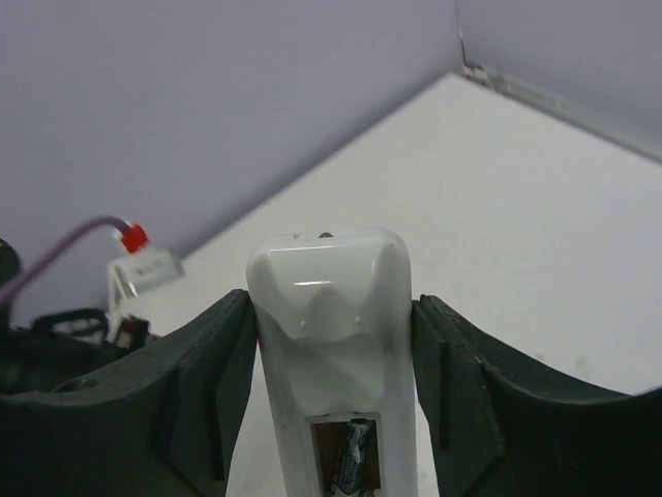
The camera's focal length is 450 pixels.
**nearer the camera? the point at (545, 145) or the point at (17, 25)**
The point at (17, 25).

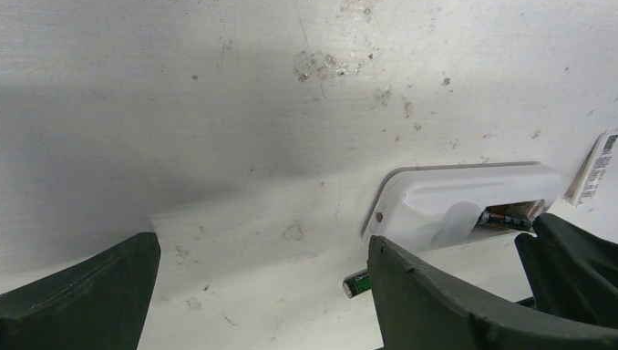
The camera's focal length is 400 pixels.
**nearer the camera? the point at (21, 107) or the point at (585, 289)**
The point at (21, 107).

